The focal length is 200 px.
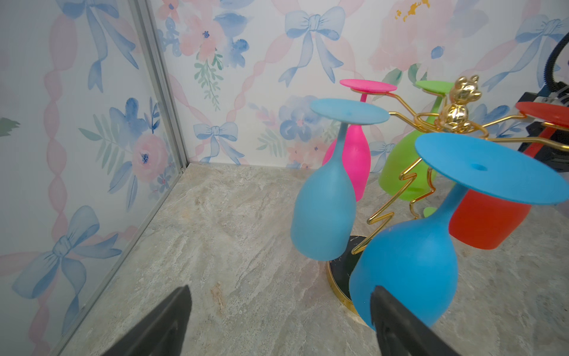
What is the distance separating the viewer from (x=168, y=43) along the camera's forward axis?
51.3 centimetres

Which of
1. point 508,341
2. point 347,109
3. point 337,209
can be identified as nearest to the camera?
point 347,109

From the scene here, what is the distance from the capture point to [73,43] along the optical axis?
331 millimetres

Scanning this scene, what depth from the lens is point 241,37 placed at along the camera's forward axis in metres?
0.50

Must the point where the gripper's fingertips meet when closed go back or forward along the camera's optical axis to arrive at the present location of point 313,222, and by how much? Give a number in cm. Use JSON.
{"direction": "forward", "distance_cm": 14.1}

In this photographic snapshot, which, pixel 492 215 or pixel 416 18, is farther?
pixel 416 18

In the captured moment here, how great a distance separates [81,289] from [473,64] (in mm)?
1004

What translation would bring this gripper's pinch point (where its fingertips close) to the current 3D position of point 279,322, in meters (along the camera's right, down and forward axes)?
(0.001, 0.163, 0.234)

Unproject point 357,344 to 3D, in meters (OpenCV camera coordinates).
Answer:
(0.121, 0.235, 0.309)

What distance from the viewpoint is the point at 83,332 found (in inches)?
12.02

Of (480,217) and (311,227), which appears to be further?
(480,217)

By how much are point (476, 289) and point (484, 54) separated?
53.2 cm

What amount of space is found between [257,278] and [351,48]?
559 mm

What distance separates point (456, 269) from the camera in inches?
6.48

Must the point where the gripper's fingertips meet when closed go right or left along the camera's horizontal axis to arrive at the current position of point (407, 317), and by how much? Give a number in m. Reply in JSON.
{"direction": "right", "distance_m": 0.046}

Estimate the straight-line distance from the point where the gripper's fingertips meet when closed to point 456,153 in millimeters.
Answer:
147

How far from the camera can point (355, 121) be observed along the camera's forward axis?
168 millimetres

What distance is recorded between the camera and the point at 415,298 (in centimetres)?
16.2

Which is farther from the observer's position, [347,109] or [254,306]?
[254,306]

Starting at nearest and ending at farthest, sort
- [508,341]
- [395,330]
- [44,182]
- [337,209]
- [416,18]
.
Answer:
[395,330], [337,209], [44,182], [508,341], [416,18]

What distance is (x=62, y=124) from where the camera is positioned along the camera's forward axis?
12.58 inches

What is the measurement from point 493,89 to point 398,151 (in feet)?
1.57

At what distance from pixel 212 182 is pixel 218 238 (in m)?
0.20

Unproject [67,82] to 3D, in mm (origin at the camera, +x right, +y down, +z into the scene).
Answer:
(-345, -153, 324)

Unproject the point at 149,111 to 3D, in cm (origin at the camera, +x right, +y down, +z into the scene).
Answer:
(-34.7, -17.9, 53.0)

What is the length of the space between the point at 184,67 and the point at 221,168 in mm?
280

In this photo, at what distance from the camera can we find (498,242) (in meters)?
0.28
